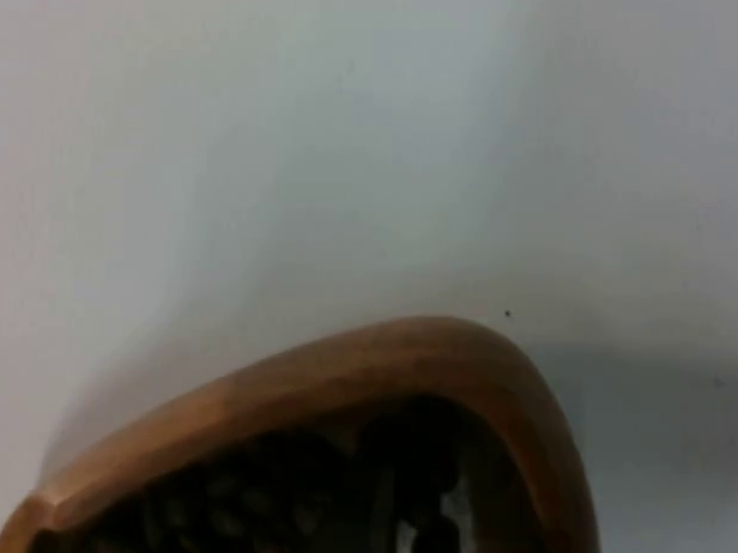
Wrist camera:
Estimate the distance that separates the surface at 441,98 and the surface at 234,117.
35 millimeters.
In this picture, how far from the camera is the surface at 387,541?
89 millimeters.
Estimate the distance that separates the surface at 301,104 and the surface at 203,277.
34 millimeters.
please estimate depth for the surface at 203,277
125 millimeters.
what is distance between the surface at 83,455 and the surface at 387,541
56 millimeters.
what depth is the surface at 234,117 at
124 millimeters.
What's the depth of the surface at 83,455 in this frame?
117 millimeters.
